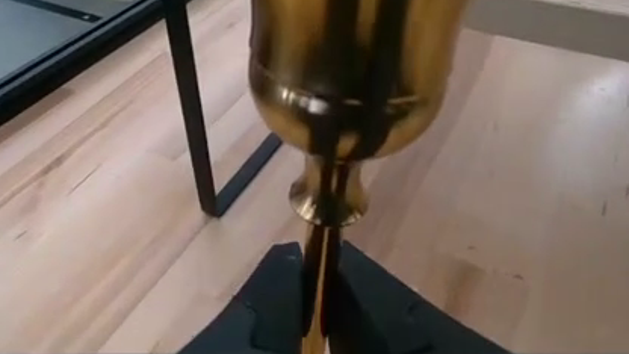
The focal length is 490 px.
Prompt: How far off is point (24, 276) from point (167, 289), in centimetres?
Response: 7.3 centimetres

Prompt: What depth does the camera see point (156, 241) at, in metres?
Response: 0.249 metres

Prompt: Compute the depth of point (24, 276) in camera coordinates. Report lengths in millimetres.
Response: 229 millimetres

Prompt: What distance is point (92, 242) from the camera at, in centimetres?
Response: 24.7 centimetres

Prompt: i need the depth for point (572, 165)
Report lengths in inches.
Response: 11.8 inches

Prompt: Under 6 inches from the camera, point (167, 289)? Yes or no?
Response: no

